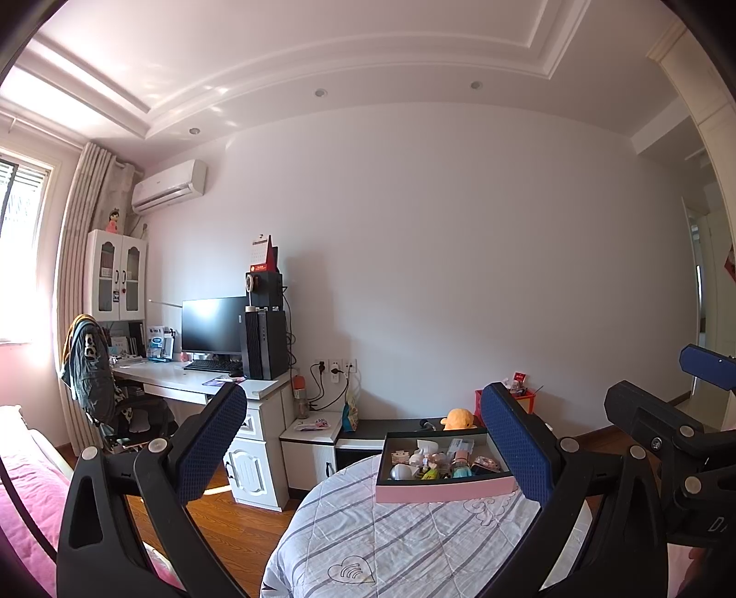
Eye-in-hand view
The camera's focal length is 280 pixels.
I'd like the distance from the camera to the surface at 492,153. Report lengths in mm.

About 1642 mm.

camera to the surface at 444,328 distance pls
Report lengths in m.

Looks like 1.640 m.

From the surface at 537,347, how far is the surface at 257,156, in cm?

It comes to 239.9 cm.

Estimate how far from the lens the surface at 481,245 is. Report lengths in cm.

Maybe 163.5 cm.

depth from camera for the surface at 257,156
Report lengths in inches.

About 73.0 in.

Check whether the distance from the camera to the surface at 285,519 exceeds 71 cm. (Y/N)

Y

